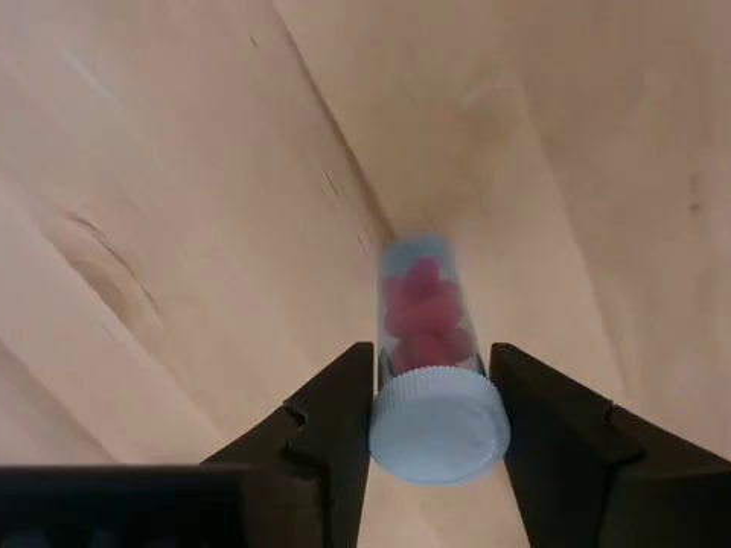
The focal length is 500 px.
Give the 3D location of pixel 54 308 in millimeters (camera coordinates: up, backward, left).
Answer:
(-11, -164, 100)

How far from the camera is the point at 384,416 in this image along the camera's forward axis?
0.092 meters

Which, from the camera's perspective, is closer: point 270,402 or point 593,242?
point 593,242

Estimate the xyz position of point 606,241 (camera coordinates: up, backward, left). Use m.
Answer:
(0.010, -0.143, -0.072)

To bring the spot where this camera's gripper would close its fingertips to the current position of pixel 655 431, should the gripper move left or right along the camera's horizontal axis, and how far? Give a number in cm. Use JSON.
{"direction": "right", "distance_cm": 2.3}

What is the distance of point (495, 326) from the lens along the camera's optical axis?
0.159 metres

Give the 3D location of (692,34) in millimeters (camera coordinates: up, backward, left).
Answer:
(59, -117, -80)

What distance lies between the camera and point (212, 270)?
0.506ft

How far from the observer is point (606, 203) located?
0.138 metres

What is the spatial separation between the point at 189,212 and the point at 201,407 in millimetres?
75

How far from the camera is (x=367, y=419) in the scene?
88mm

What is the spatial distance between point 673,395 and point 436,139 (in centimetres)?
12.5

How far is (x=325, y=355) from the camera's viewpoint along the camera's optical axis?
16.7cm

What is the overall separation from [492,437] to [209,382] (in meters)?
0.115

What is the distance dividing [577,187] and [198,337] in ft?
0.417

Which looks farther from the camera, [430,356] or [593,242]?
[593,242]

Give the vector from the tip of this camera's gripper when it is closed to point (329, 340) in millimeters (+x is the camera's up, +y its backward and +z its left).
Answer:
(-2, -56, 28)

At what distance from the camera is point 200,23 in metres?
0.122

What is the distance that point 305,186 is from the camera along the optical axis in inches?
5.52

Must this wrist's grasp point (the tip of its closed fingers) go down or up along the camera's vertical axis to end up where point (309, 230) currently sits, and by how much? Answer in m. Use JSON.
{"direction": "up", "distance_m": 0.032}

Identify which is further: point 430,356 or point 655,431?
point 430,356

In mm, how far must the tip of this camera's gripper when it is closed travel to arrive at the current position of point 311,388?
37

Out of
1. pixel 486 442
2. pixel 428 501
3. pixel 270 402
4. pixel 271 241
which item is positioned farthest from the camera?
pixel 428 501

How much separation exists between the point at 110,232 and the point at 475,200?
0.353ft

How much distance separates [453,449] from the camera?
9.3cm

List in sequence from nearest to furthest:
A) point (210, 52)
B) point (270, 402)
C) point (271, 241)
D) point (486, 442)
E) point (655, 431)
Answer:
1. point (655, 431)
2. point (486, 442)
3. point (210, 52)
4. point (271, 241)
5. point (270, 402)

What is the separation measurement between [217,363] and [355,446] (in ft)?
0.342
